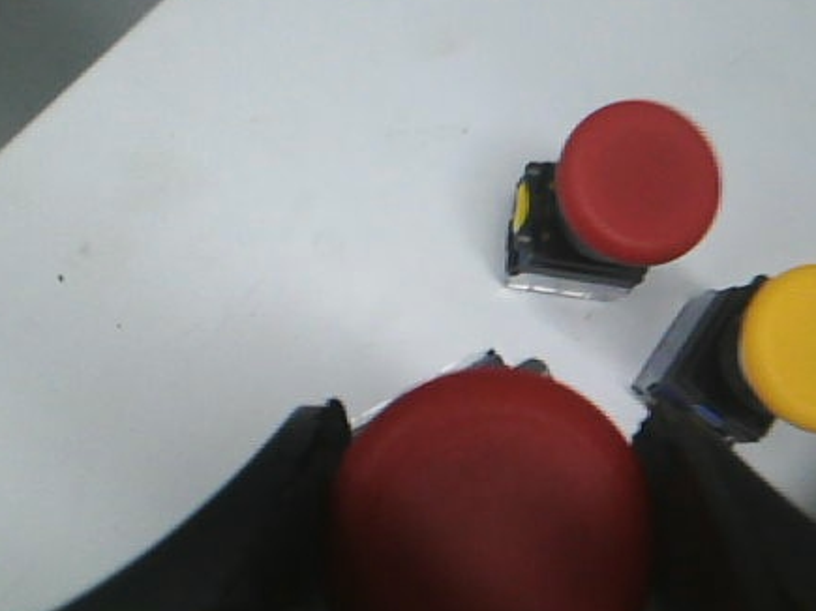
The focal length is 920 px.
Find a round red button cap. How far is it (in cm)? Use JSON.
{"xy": [492, 535], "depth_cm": 10.5}
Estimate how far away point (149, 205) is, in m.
0.261
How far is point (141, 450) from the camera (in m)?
0.249
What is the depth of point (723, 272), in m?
0.289
